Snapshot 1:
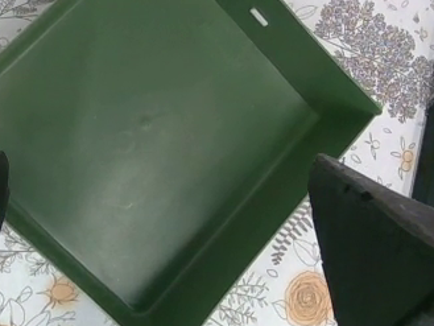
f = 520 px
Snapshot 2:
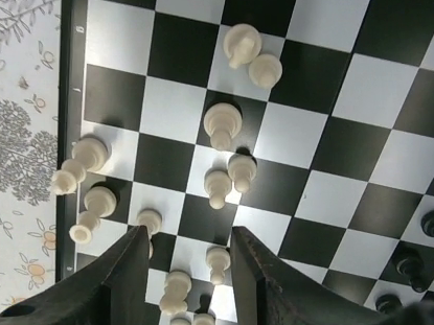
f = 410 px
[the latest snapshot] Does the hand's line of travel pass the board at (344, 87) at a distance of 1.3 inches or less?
no

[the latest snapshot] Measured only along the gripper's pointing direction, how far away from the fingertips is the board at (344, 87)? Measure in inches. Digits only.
3.3

